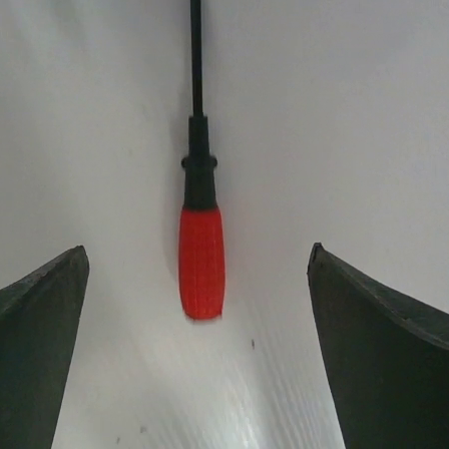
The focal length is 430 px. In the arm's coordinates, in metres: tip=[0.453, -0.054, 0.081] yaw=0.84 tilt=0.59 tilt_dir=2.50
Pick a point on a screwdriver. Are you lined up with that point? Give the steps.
Screwdriver: pixel (199, 239)
Spot straight below the gripper: (204, 213)
Error right in the image: about -0.002 m
Error up in the image: about -0.011 m
Image right, in the arm's axes = (cos(yaw), sin(yaw)) = (cos(0.84), sin(0.84)) = (0.667, 0.745)
Image up, in the arm's axes = (-sin(yaw), cos(yaw)) = (-0.745, 0.667)
Move = error right * image right + error up * image up = -0.002 * (0.667, 0.745) + (-0.011) * (-0.745, 0.667) = (0.007, -0.009) m
Goal = tip + move = (0.453, -0.054) + (0.007, -0.009) = (0.460, -0.063) m
Distance to move = sqrt(0.007^2 + (-0.009)^2) = 0.011 m
Lined up (within 0.02 m)? 0.011 < 0.02, so yes
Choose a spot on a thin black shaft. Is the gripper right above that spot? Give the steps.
Thin black shaft: pixel (193, 28)
Spot straight below the gripper: (204, 213)
Error right in the image: about -0.006 m
Error up in the image: about 0.080 m
Image right, in the arm's axes = (cos(yaw), sin(yaw)) = (cos(0.84), sin(0.84)) = (0.667, 0.745)
Image up, in the arm's axes = (-sin(yaw), cos(yaw)) = (-0.745, 0.667)
Move = error right * image right + error up * image up = -0.006 * (0.667, 0.745) + 0.080 * (-0.745, 0.667) = (-0.064, 0.049) m
Goal = tip + move = (0.453, -0.054) + (-0.064, 0.049) = (0.389, -0.005) m
Distance to move = sqrt((-0.064)^2 + 0.049^2) = 0.081 m
Lined up (within 0.02 m)? 0.081 >= 0.02, so no
